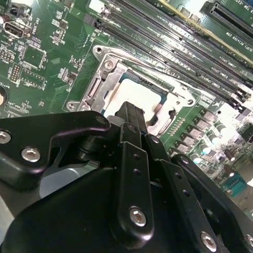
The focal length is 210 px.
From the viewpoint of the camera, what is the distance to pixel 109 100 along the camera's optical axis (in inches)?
7.26

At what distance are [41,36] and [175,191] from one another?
0.153 meters

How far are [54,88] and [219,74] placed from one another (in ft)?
0.477

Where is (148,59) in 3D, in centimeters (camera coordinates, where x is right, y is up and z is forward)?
(1.9, 5.6, 17.4)

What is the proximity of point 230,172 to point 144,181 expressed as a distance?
0.616 feet

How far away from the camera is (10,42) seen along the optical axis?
162 millimetres

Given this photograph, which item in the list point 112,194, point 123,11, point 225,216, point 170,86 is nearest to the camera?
point 112,194

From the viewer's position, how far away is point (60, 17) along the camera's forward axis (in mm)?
156

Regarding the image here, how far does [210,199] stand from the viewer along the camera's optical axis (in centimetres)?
10.2

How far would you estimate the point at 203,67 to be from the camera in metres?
0.179

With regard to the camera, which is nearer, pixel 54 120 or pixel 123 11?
pixel 54 120

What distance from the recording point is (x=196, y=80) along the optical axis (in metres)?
0.186

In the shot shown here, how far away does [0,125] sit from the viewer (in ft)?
0.235

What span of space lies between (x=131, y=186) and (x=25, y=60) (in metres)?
0.151

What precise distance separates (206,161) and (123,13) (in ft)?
0.566

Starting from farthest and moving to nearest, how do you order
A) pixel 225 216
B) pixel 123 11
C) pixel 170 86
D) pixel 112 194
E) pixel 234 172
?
pixel 234 172 → pixel 170 86 → pixel 123 11 → pixel 225 216 → pixel 112 194

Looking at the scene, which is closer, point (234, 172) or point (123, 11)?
point (123, 11)

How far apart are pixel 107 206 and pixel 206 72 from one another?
153mm

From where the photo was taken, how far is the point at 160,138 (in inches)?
8.57

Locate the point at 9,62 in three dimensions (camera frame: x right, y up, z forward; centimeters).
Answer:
(-9.9, 5.4, 17.1)

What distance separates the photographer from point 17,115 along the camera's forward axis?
0.196 metres

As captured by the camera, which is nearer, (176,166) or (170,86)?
(176,166)

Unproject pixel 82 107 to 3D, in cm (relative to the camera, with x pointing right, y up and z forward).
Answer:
(-4.0, 1.7, 18.8)
